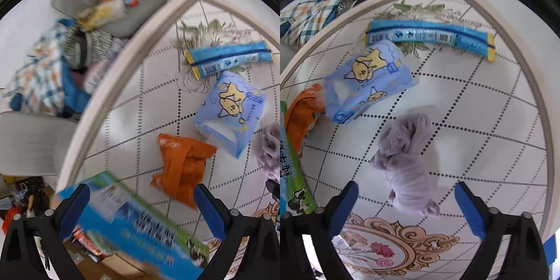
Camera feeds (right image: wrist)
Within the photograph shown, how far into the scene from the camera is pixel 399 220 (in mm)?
158

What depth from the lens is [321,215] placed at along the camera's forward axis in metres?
0.053

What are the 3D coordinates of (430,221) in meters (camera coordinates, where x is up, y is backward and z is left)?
(-0.109, -0.155, -0.017)

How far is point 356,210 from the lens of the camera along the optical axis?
0.532 feet

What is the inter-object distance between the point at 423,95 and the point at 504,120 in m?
0.104

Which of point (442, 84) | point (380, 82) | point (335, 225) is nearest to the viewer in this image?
point (335, 225)

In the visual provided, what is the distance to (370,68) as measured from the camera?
11.5 cm

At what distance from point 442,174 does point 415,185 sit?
0.141 feet

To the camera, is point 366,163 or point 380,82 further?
point 366,163

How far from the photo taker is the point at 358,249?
174mm

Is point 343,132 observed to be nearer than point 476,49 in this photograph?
No

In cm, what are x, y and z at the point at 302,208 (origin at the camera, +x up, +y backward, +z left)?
(-10.4, -12.1, 17.6)

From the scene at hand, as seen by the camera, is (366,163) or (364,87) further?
(366,163)

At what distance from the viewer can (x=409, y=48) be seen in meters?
0.137

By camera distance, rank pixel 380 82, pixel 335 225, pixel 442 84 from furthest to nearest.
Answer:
pixel 442 84 > pixel 380 82 > pixel 335 225

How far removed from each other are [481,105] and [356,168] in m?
0.173

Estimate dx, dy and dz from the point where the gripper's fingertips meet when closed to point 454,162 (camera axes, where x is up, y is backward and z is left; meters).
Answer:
(0.017, -0.020, -0.051)

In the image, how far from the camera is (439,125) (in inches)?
5.67

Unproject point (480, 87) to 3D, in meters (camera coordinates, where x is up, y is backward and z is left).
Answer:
(0.061, -0.137, -0.072)

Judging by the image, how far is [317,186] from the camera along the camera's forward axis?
0.164 m

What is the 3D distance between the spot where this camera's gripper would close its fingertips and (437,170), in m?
0.040

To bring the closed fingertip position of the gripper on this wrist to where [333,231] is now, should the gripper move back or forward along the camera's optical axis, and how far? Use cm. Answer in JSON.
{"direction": "back", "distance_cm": 7.7}

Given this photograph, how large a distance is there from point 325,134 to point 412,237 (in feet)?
0.657

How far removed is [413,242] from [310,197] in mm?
186

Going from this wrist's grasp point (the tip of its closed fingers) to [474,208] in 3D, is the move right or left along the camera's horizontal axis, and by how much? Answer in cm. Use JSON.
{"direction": "right", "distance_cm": 4.8}

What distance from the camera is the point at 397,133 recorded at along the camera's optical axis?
0.120m

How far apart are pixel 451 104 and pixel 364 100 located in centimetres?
9.2
